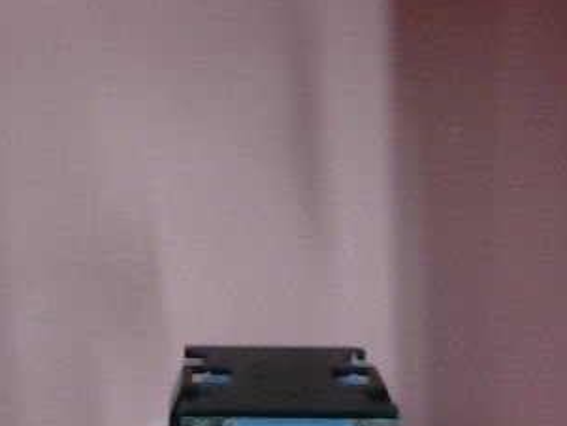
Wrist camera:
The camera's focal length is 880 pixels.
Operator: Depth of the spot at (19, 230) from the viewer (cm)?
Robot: 18.9
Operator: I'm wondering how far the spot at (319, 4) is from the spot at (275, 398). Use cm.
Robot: 9.1
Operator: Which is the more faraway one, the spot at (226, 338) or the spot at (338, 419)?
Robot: spot at (226, 338)
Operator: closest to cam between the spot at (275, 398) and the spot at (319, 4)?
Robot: spot at (275, 398)
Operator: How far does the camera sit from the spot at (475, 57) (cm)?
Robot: 19.4
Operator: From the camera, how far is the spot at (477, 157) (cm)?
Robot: 19.9
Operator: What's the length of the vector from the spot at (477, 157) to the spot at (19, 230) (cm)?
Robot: 10.3
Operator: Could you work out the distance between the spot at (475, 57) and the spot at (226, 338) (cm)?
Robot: 8.3
